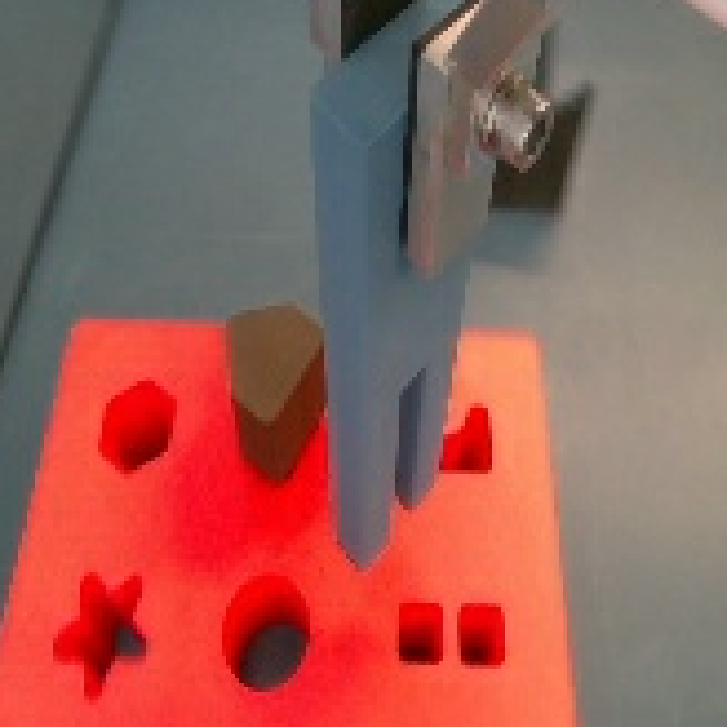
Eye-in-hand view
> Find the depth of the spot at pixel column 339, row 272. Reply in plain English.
Estimated at 15.2 cm.
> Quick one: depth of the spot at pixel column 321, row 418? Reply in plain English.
The depth is 32.3 cm.
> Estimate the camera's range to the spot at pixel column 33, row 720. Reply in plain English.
Around 26.8 cm.
